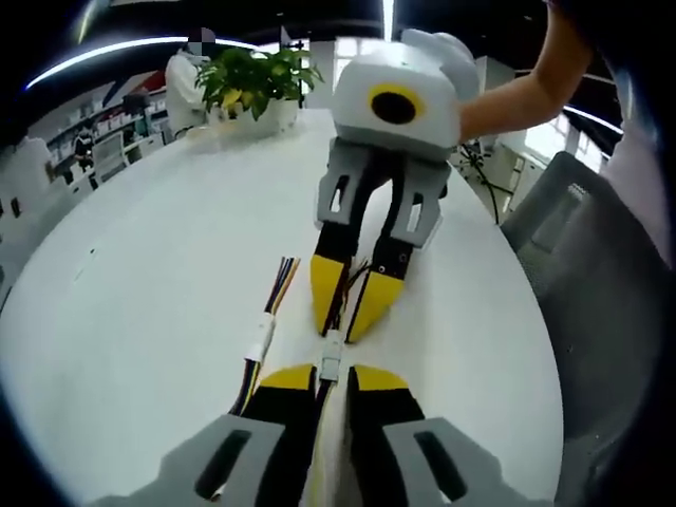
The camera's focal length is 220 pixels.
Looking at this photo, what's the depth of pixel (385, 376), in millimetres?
90
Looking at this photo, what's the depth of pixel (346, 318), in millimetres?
150
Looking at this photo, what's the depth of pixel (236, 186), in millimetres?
303
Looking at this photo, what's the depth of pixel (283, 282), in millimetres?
167
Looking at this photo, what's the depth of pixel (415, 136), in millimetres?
102
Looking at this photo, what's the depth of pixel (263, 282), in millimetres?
170
